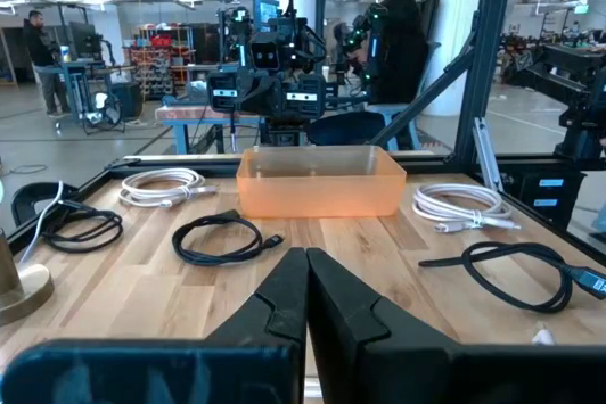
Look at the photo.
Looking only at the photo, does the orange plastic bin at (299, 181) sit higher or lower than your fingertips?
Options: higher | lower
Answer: higher
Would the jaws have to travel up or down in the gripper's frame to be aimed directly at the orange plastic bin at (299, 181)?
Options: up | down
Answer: down
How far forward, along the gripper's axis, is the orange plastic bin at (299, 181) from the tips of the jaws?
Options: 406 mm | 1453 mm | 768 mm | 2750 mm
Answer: 406 mm
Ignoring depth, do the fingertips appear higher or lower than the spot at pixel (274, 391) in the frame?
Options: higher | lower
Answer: higher
